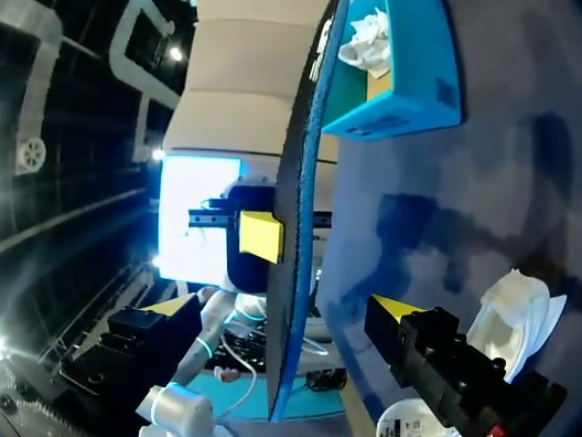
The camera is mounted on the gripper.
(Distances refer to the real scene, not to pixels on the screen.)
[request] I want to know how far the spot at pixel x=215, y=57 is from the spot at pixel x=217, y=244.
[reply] 1.78 m
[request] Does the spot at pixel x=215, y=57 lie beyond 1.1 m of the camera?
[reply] Yes
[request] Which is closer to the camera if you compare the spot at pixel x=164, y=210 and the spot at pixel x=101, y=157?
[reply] The spot at pixel x=164, y=210
